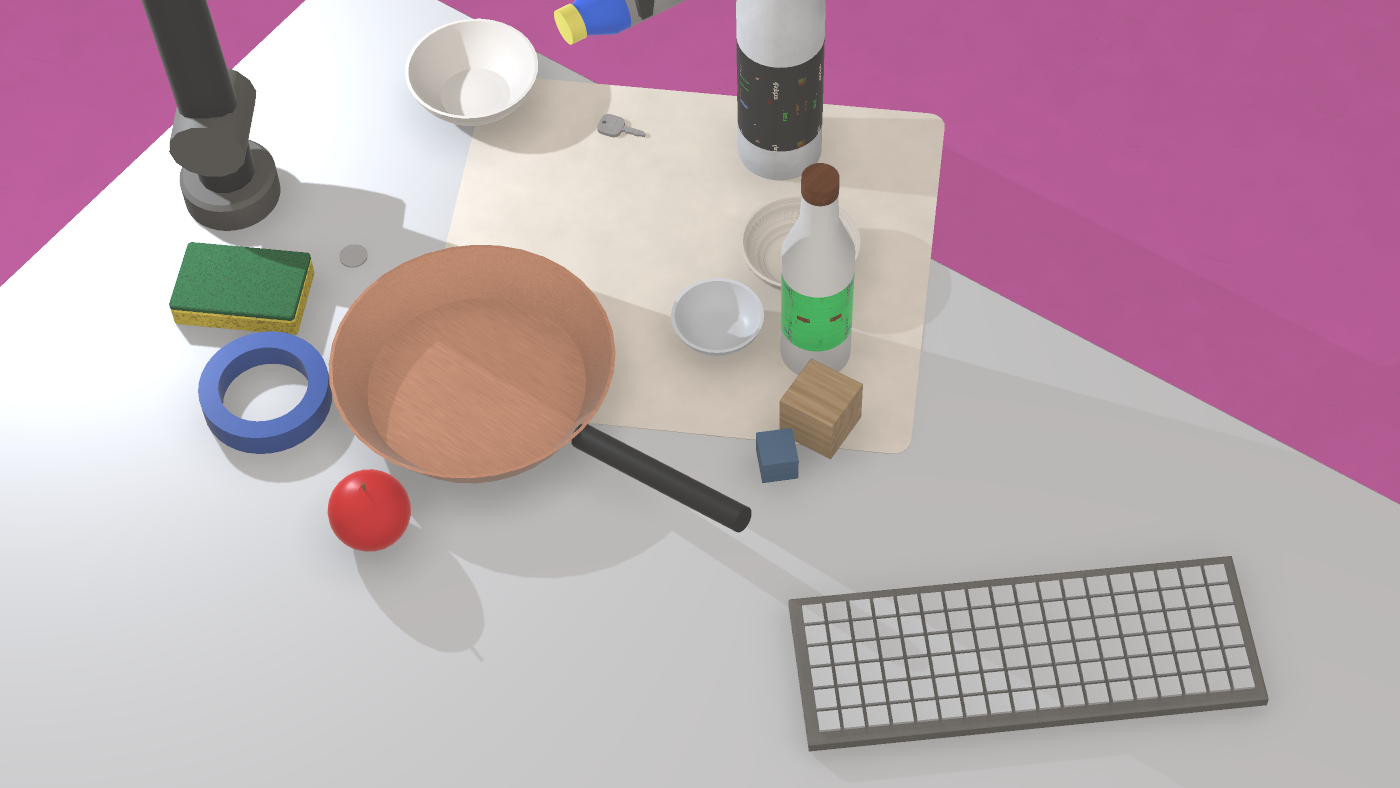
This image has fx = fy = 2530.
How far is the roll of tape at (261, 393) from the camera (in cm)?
210.5
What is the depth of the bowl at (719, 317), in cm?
217.2
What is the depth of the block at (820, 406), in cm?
215.1
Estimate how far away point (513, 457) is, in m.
2.10
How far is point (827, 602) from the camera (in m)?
2.01
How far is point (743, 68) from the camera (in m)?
2.18
